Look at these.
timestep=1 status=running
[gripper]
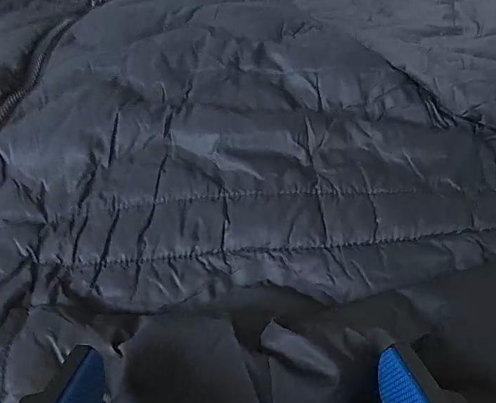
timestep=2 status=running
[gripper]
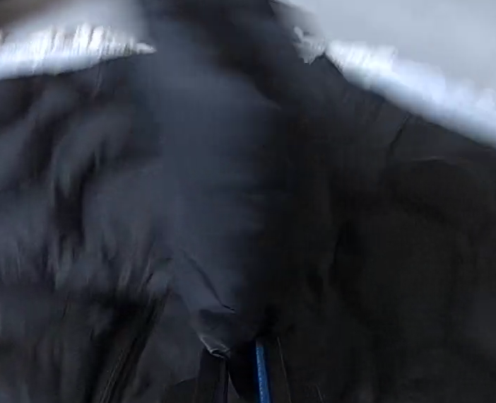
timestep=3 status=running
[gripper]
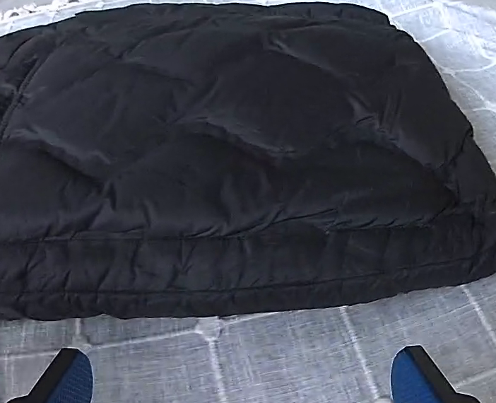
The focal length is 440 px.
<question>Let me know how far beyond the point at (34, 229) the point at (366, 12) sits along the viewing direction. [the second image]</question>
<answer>About 331 millimeters.</answer>
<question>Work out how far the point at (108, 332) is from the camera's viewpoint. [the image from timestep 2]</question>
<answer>The depth is 186 millimeters.</answer>
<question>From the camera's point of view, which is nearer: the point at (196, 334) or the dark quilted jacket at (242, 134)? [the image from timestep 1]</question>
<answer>Pretty sure it's the point at (196, 334).</answer>
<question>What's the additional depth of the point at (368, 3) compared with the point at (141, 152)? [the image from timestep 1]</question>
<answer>About 98 millimeters further away.</answer>
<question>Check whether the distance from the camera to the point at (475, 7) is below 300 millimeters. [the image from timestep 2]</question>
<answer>Nope</answer>
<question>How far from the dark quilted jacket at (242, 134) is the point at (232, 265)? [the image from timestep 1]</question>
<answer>About 69 millimeters, straight-line.</answer>
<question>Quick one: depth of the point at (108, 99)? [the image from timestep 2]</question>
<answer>Looks like 266 millimeters.</answer>
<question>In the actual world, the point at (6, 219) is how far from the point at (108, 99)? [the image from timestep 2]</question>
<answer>approx 100 millimeters</answer>
